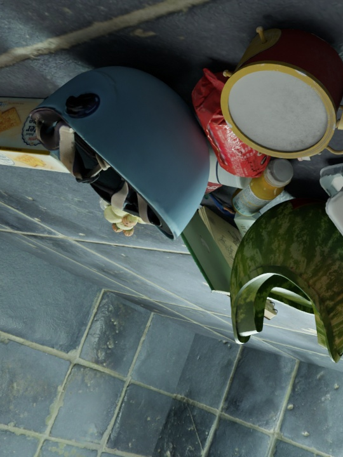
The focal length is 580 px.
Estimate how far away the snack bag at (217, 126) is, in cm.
72.6
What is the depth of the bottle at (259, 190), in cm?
91.1
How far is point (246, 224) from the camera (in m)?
1.152
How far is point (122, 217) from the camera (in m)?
1.076
